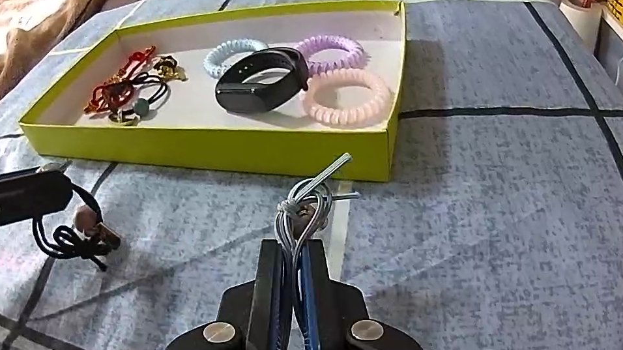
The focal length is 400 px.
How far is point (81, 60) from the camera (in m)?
0.330
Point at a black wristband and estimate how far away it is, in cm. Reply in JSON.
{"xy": [237, 95], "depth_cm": 24.1}
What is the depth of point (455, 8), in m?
0.314
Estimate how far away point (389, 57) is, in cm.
27.3
